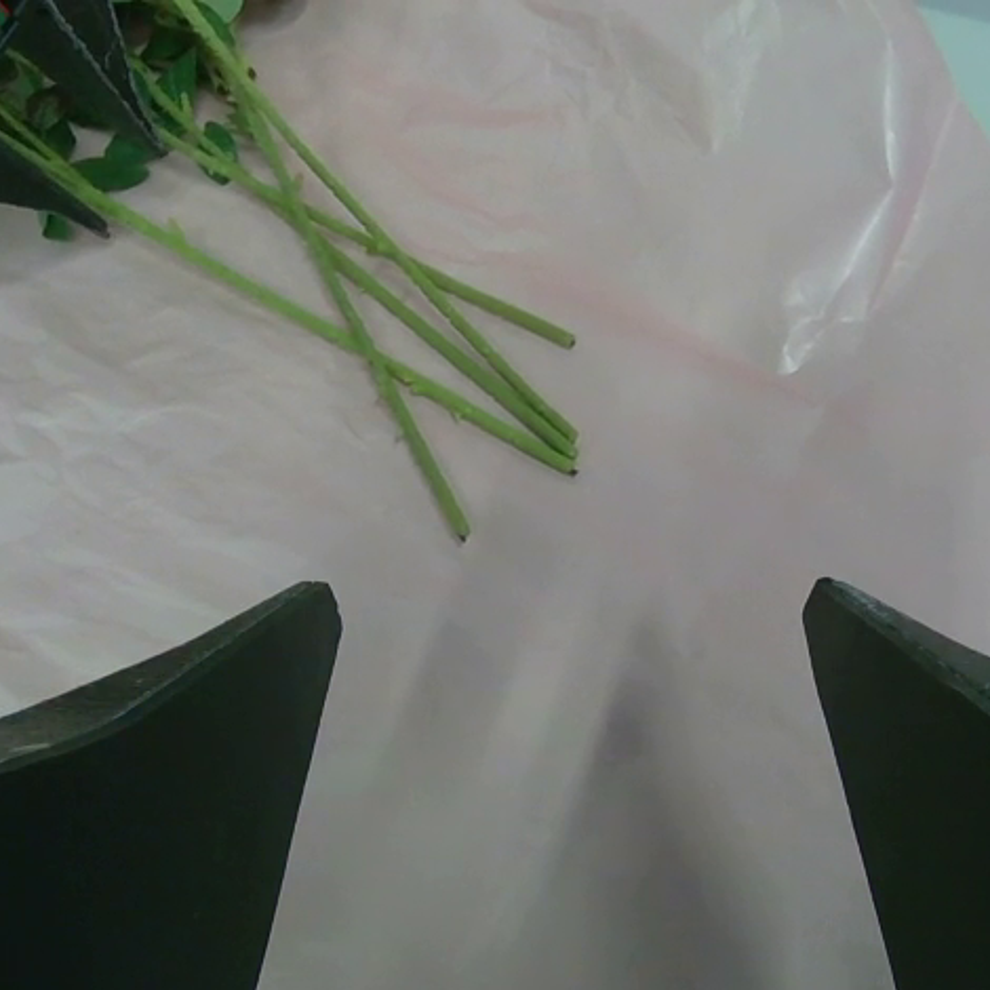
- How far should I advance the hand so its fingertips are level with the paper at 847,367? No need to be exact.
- roughly 15 cm
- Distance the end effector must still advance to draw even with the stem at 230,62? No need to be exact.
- roughly 31 cm
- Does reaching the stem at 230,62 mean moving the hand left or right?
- left
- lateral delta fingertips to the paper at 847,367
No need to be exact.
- 10 cm to the right
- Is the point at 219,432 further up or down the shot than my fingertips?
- up
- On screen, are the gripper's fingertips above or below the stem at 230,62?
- below
